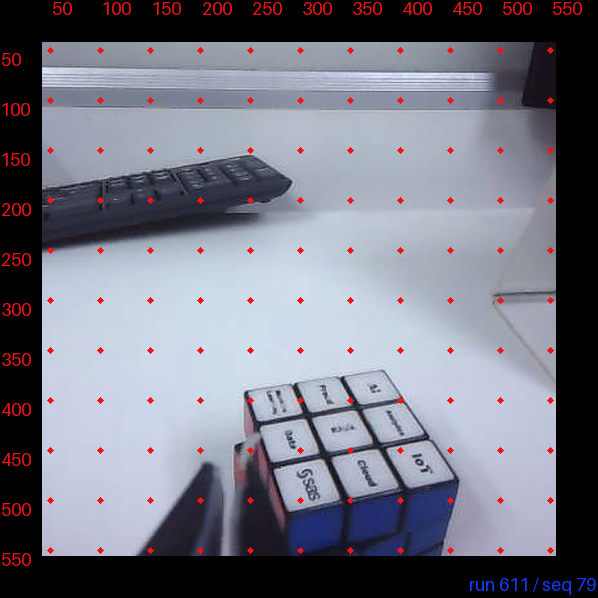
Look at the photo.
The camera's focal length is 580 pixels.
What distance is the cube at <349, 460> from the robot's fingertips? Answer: The separation between the fingertips and the cube at <349, 460> measures 9.8 centimeters.
